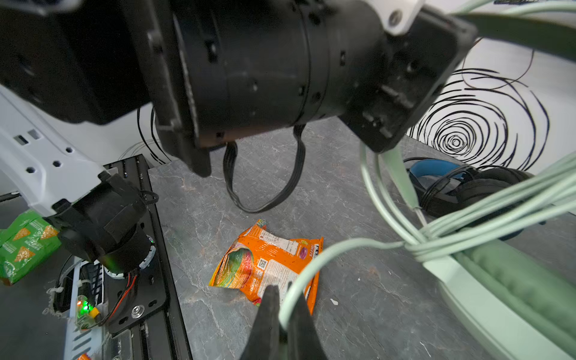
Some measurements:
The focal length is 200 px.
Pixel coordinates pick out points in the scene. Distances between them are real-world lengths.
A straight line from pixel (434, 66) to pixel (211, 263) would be 35cm long.
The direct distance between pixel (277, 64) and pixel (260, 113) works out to 2cm.
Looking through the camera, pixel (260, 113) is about 9cm away.
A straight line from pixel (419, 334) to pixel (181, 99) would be 36cm long.
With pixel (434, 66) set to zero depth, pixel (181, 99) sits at -2cm.
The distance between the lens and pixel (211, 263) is 33cm.
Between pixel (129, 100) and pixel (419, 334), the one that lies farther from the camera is pixel (419, 334).
